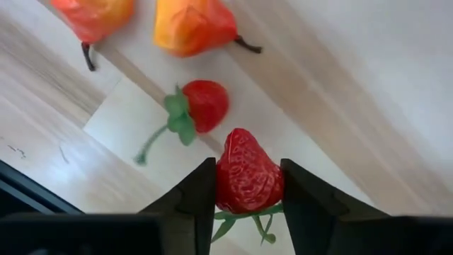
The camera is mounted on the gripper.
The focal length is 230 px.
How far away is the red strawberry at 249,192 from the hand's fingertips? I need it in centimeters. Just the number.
2.2

